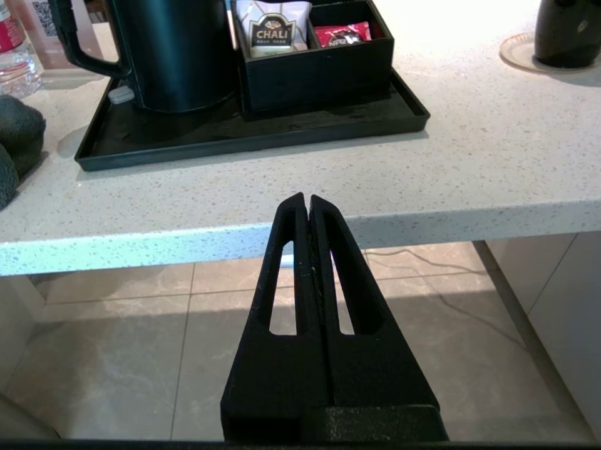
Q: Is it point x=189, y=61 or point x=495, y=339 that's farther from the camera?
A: point x=495, y=339
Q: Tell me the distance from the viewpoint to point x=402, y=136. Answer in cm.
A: 43.5 cm
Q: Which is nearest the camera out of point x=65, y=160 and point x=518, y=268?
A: point x=65, y=160
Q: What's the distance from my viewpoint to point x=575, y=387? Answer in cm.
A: 105.9 cm
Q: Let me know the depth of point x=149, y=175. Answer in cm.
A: 38.6 cm
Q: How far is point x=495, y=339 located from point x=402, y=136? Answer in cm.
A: 100.2 cm
